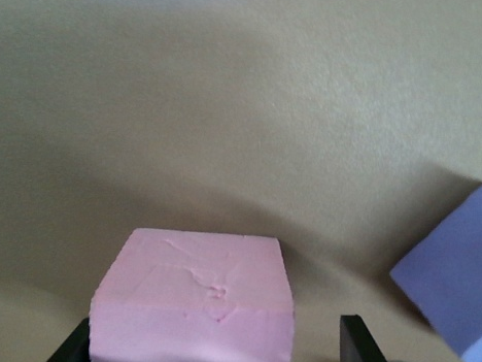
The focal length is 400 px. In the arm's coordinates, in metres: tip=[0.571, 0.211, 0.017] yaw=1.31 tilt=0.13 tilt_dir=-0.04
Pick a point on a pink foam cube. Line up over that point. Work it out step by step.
Pink foam cube: pixel (191, 325)
Spot straight below the gripper: (223, 321)
Gap right in the picture ≈ -0.008 m
Gap up in the picture ≈ 0.025 m
Picture right, in the arm's axes = (cos(yaw), sin(yaw)) = (cos(1.31), sin(1.31)) = (0.258, 0.966)
Picture up, in the arm's axes = (-sin(yaw), cos(yaw)) = (-0.966, 0.258)
Move = gap right × picture right + gap up × picture up = -0.008 × (0.258, 0.966) + 0.025 × (-0.966, 0.258) = (-0.026, -0.001) m
Goal = tip + move = (0.571, 0.211) + (-0.026, -0.001) = (0.545, 0.210) m
Length of the move = √((-0.026)² + (-0.001)²) = 0.026 m
Lined up before moving (within 0.02 m)? 0.026 ≥ 0.02, so no
